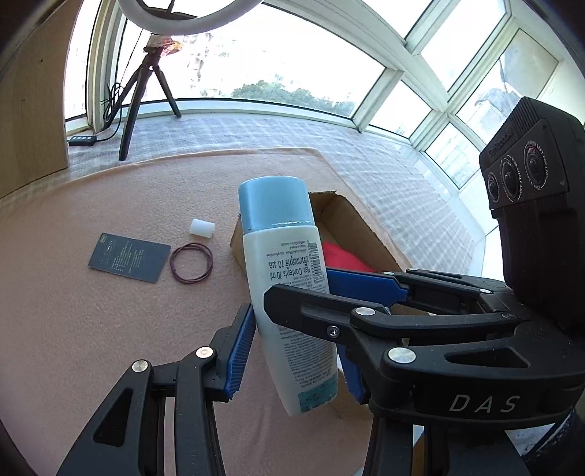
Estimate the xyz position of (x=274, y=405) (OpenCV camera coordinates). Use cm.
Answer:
(-1.9, 16.5, 17.8)

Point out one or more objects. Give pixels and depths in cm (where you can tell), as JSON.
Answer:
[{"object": "small white cylinder", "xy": [201, 228], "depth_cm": 26.0}, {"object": "tripod", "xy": [142, 82]}, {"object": "brown elastic ring", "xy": [192, 263]}, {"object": "pale blue cap", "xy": [276, 204], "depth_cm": 11.7}, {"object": "dark card", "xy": [129, 262], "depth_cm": 20.3}, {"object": "open cardboard box", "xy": [351, 216], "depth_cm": 32.1}]

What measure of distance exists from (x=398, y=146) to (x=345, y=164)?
71.1 centimetres

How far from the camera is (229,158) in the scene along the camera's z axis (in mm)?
377

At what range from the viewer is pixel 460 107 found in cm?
99.5

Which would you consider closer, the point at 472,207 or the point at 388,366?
the point at 388,366

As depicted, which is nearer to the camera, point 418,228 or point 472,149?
point 418,228

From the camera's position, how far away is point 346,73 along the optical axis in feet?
2.019

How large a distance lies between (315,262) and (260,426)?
7.01 inches

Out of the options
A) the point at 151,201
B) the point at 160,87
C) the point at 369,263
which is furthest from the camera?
the point at 160,87

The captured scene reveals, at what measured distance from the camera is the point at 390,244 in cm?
42.0

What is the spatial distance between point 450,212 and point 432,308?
956mm

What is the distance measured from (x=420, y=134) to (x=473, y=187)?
1.611ft

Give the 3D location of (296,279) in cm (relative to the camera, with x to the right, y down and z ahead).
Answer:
(0.2, 2.1, 11.1)

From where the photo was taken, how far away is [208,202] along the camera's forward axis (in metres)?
0.300

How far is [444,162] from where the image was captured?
4.017ft

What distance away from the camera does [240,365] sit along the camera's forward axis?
0.078 m

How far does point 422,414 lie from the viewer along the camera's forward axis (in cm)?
3.4
